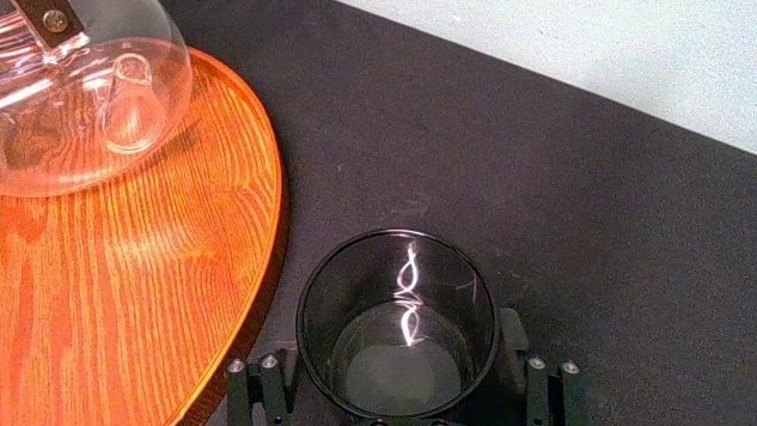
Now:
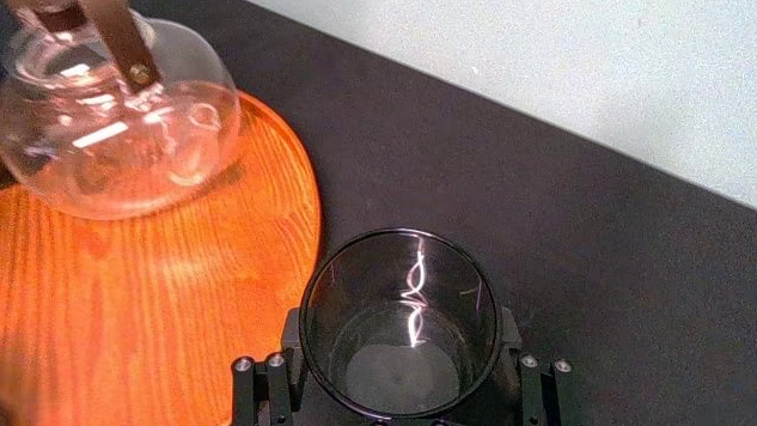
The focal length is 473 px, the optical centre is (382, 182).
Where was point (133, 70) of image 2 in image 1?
[47, 16]
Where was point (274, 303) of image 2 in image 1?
[231, 284]
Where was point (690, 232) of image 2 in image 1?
[698, 189]
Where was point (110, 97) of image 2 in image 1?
[26, 51]
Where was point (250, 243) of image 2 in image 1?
[205, 217]
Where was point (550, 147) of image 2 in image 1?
[541, 101]
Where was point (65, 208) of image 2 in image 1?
out of view
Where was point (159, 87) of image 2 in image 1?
[84, 39]
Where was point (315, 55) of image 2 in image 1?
[280, 9]
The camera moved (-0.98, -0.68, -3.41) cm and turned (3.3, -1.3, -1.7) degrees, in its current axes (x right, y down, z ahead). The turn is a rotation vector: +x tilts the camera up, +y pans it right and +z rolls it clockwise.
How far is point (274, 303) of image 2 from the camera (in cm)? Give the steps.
Match in image 1: (231, 284)
Lens distortion: small
Corrected for the turn = (231, 284) rotated by (-3.3, 1.3, 1.7) degrees = (237, 308)
Parallax in x = 237 − 274 = -37 px
Pixels from centre = 237 − 382 = -145 px
Depth = (focal length × move right − pixels from centre × move ahead) ÷ parallax = (473 × (-0.98) − (-145) × (-3.41)) ÷ (-37) = (-463.54 − 494.45) ÷ (-37) = -957.99 ÷ (-37) = 25.9 cm
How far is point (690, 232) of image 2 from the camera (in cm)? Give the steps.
Match in image 1: (698, 189)
Lens distortion: small
Corrected for the turn = (698, 189) rotated by (-3.3, 1.3, 1.7) degrees = (714, 226)
Parallax in x = 714 − 690 = 24 px
Pixels from centre = 714 − 382 = 332 px
Depth = (focal length × move right − pixels from centre × move ahead) ÷ parallax = (473 × (-0.98) − 332 × (-3.41)) ÷ 24 = (-463.54 − (-1132.12)) ÷ 24 = 668.58 ÷ 24 = 27.9 cm
